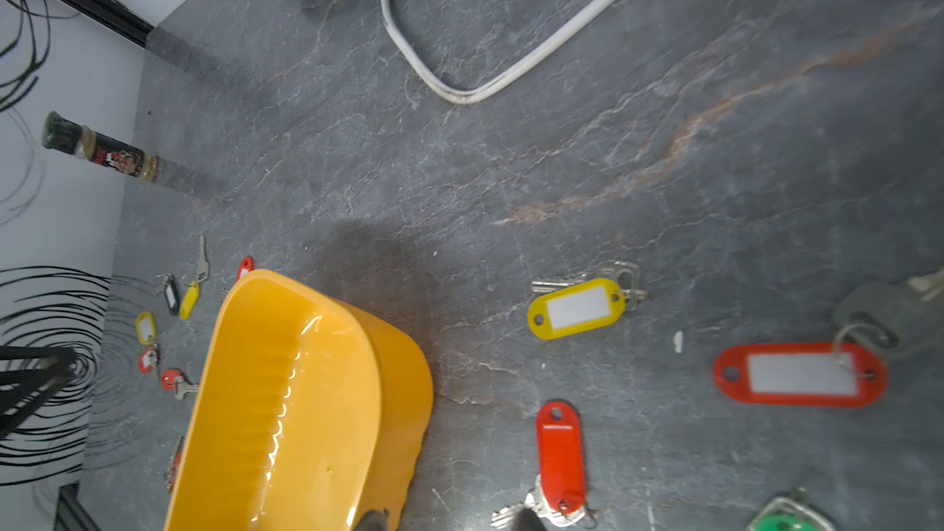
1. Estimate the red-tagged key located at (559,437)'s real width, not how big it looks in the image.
approximately 2.1 cm
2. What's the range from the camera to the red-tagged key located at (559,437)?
approximately 18.5 cm
